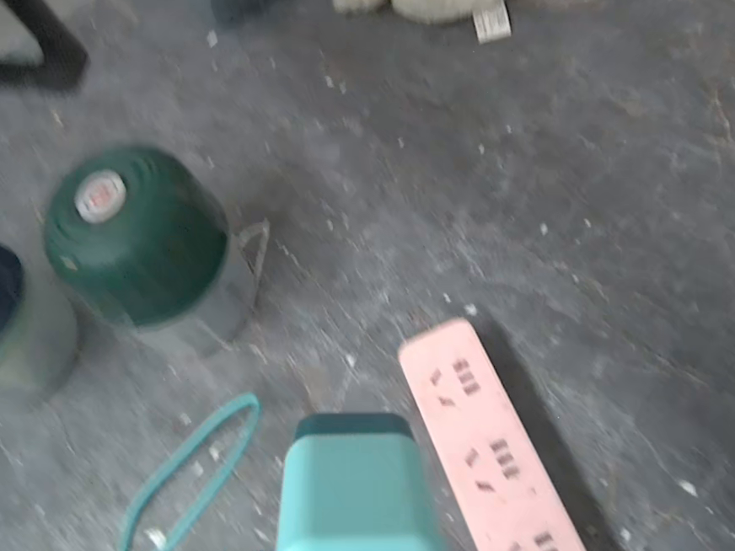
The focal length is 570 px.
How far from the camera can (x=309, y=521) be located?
80mm

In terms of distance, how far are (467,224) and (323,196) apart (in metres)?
0.11

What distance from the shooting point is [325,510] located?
8.2 cm

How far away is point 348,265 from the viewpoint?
381mm

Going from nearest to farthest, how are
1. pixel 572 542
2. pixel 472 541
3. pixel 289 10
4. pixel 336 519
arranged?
pixel 336 519 < pixel 572 542 < pixel 472 541 < pixel 289 10

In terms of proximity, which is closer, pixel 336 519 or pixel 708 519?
pixel 336 519

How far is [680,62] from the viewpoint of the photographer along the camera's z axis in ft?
1.33

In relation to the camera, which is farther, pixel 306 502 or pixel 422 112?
pixel 422 112

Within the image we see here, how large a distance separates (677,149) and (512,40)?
14.9 centimetres

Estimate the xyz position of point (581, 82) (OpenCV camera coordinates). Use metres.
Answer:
(0.157, -0.134, 0.413)

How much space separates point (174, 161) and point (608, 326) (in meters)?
0.26

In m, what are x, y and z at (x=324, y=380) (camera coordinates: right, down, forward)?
(-0.026, 0.059, 0.349)

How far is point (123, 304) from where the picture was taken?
292 millimetres

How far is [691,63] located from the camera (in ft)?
1.32

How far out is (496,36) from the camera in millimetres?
446

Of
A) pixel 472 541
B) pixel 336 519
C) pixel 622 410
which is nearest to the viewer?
pixel 336 519

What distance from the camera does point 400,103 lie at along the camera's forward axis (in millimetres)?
436

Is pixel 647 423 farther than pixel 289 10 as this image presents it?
No

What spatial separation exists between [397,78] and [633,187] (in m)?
0.19

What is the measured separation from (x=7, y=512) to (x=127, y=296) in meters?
0.17

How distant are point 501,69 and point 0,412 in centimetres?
42.0

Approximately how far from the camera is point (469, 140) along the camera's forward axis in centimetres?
40.9

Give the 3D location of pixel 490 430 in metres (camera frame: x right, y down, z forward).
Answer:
(0.063, 0.073, 0.291)
